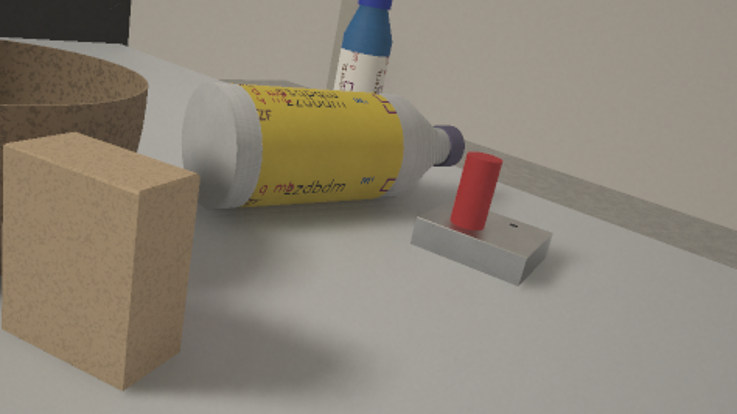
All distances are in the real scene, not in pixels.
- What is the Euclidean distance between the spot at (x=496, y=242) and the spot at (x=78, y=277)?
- 22 centimetres
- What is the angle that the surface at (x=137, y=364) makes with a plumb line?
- 0 deg
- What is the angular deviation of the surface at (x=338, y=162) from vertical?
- 2 deg
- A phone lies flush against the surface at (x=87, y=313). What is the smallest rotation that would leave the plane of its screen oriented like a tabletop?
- 90 deg
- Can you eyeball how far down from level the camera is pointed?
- 19 deg
